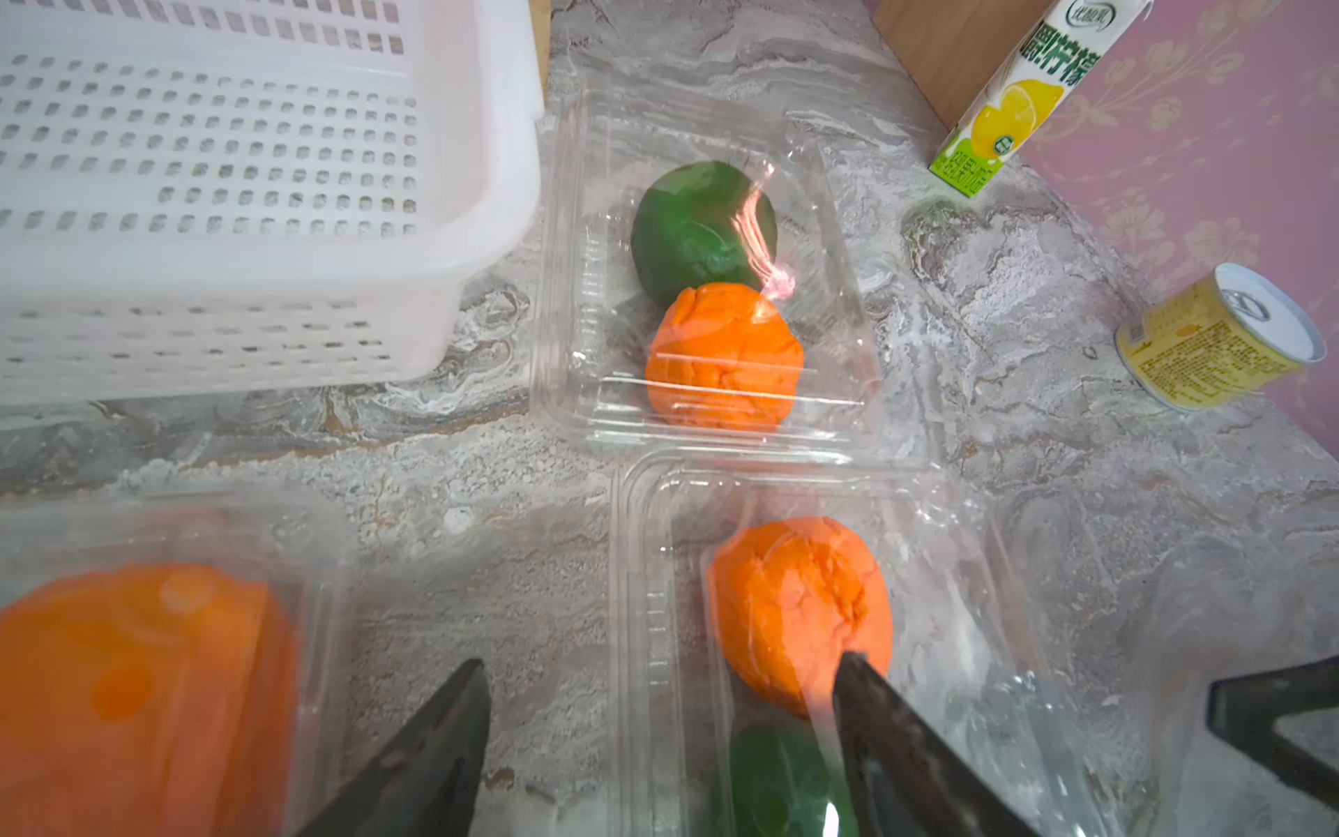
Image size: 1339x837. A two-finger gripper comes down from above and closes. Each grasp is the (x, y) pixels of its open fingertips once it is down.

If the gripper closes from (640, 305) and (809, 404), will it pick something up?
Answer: Yes

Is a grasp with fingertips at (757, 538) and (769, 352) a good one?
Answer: No

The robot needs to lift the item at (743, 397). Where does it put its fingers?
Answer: [[622, 349], [807, 398]]

